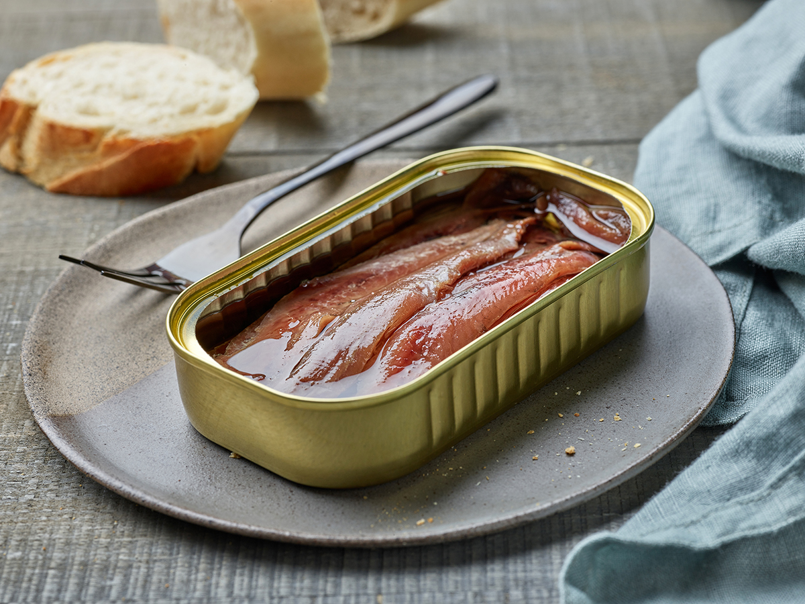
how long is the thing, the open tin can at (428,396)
around 9.7cm
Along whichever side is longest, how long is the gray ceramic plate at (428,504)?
around 13.5cm
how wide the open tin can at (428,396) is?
around 5.2cm
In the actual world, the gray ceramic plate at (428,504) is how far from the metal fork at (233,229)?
around 10.4cm
